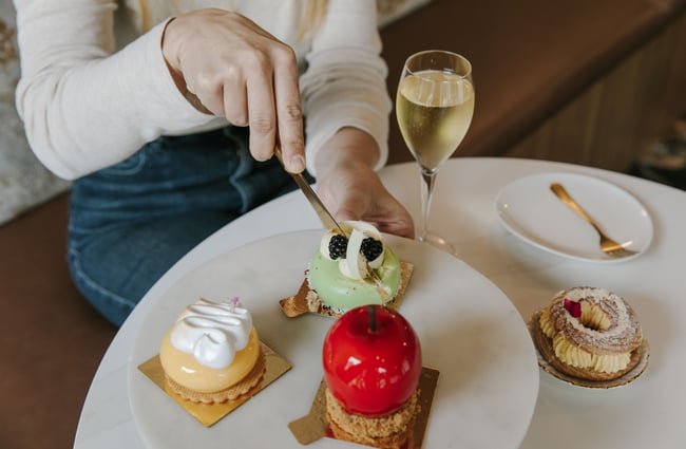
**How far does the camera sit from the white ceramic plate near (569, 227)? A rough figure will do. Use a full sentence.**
The white ceramic plate near (569, 227) appears at a camera distance of 1027 millimetres.

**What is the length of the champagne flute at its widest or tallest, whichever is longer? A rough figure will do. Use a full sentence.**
End to end, the champagne flute spans about 174 millimetres.

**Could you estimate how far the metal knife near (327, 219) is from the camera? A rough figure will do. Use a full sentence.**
The depth of the metal knife near (327, 219) is 901 millimetres.

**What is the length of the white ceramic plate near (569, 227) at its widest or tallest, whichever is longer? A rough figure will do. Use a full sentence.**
The physical length of the white ceramic plate near (569, 227) comes to roughly 157 millimetres.

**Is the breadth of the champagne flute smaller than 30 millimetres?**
No.

